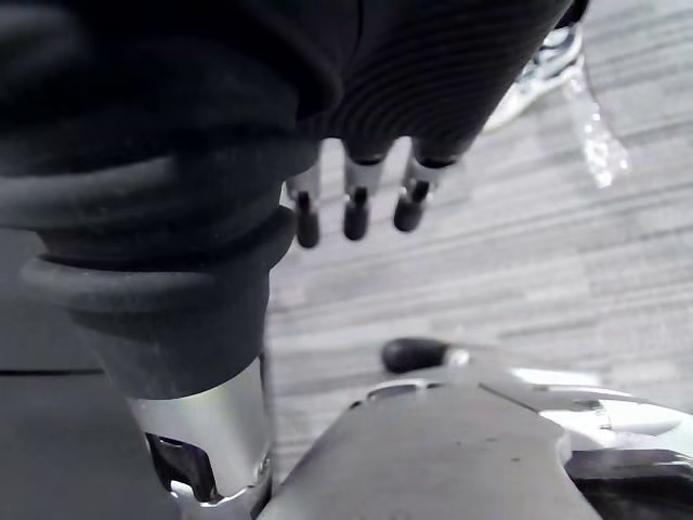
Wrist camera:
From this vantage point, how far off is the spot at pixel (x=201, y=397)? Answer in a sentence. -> It's roughly 6.9 cm from the lens.
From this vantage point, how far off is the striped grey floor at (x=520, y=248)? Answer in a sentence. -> It's roughly 53.5 cm from the lens.
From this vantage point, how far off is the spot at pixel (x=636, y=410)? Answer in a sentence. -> It's roughly 20.1 cm from the lens.
